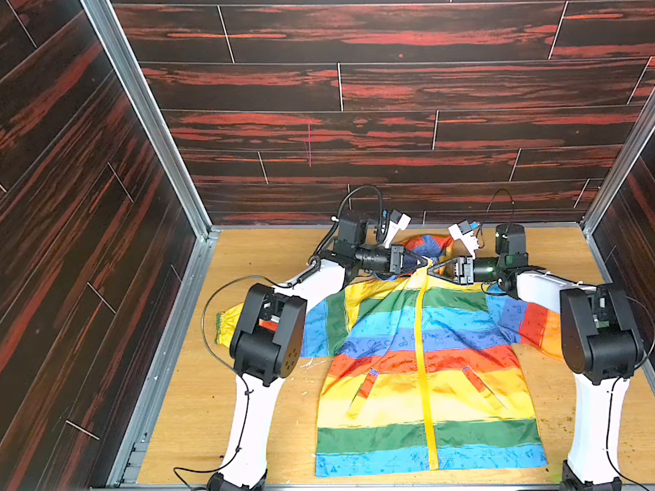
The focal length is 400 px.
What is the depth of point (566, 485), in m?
0.674
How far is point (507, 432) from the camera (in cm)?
84.7
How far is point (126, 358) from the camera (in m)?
0.900
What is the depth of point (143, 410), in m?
0.922
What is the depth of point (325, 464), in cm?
80.4
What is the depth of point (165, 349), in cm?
102.2
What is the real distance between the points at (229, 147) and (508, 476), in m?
0.997
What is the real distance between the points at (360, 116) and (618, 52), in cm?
56.8
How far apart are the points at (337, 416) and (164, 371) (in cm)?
44.0
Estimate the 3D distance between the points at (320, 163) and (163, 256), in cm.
47.6
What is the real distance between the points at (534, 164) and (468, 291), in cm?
38.9
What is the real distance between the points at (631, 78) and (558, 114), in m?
0.159
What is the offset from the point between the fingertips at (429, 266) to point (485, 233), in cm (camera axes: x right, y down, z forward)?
12.4, -7.4, -1.2
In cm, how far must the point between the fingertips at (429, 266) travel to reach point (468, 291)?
16.4
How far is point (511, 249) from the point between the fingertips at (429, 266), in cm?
18.0
